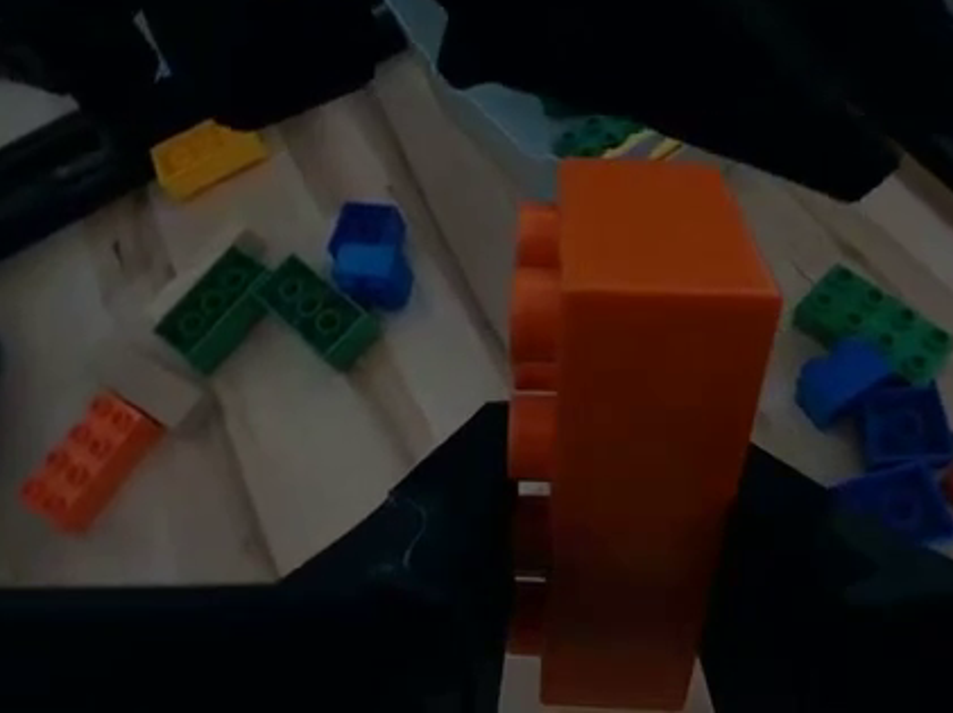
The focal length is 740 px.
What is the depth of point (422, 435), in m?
0.363
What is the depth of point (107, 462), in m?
0.364
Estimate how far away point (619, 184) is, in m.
0.083
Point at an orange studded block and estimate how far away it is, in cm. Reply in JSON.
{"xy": [91, 462], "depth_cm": 36.4}
